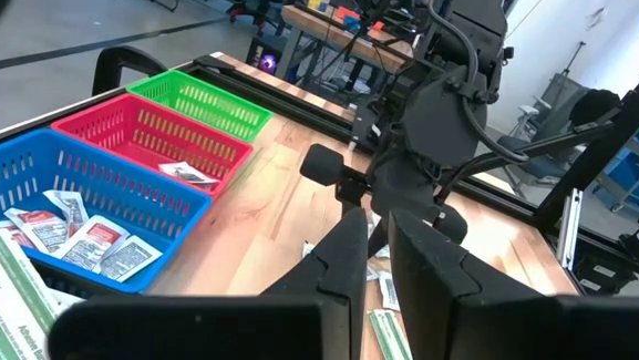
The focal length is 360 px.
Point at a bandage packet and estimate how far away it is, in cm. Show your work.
Position in the image: (99, 237)
Opposite edges: (78, 230), (104, 256)
Size in pixels = sqrt((104 - 78)**2 + (256 - 230)**2) = 37 px
Real size ~ 2.9 cm
Depth = focal length * real size / size in pixels = 360 * 2.9 / 37 = 28.2 cm
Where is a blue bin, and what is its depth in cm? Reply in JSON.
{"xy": [42, 161], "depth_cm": 29.7}
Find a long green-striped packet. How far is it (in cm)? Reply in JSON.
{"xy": [23, 302], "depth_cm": 19.0}
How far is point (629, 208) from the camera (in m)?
3.666
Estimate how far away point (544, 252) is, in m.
0.639
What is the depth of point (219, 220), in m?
0.375
